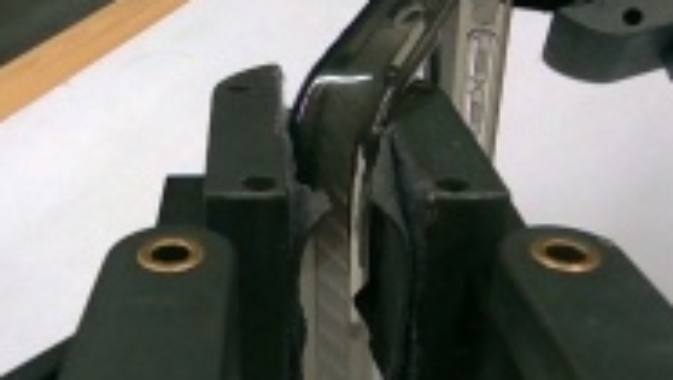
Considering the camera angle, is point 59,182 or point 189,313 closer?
point 189,313

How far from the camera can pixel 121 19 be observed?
2.046ft

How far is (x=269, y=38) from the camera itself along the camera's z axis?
20.92 inches

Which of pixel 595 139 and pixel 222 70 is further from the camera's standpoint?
pixel 222 70

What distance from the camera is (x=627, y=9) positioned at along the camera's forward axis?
14.5 cm

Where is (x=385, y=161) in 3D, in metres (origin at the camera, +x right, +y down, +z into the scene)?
(0.005, -0.003, 0.093)

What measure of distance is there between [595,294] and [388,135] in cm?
3.1

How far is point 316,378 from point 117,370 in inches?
1.74

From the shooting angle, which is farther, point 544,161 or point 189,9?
point 189,9

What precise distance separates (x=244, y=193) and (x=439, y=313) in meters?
0.024

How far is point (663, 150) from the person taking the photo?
40.5 cm

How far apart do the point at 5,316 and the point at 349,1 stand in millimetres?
336

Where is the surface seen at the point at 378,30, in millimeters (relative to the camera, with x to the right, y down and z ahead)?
(5, -20, 101)

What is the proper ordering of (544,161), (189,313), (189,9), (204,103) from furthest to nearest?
1. (189,9)
2. (204,103)
3. (544,161)
4. (189,313)

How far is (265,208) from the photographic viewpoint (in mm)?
81

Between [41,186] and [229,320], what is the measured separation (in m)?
0.381

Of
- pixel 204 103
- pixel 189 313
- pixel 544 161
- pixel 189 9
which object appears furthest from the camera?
pixel 189 9

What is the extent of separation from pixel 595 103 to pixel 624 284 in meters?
0.391

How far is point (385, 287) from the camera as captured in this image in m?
0.092

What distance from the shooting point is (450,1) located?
115 millimetres

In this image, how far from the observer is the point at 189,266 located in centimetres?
7.4

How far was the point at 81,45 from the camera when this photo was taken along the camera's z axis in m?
0.592

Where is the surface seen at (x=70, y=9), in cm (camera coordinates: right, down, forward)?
(-76.4, -51.8, 217.7)
